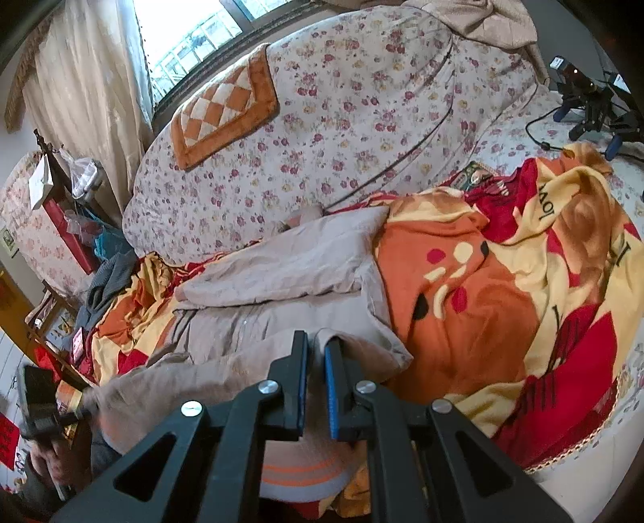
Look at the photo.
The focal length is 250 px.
**Distance from camera: which is greater, the beige jacket seen at (290, 278) or the blanket seen at (502, 302)?**
The beige jacket

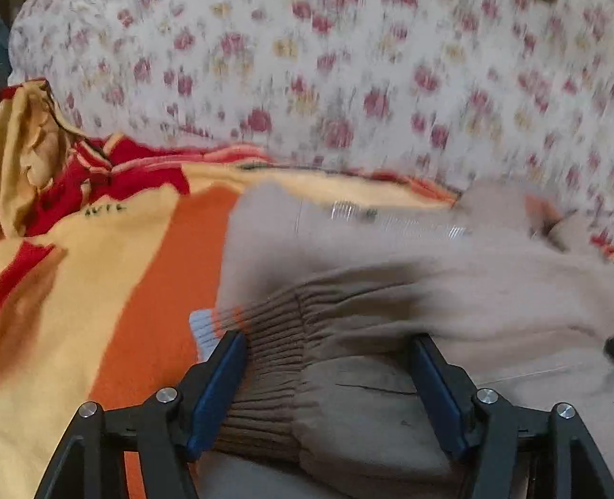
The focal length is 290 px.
**Distance from camera: which is greater, the spot at pixel (169, 323) or the brown ribbed hem seen at (271, 370)?**
The spot at pixel (169, 323)

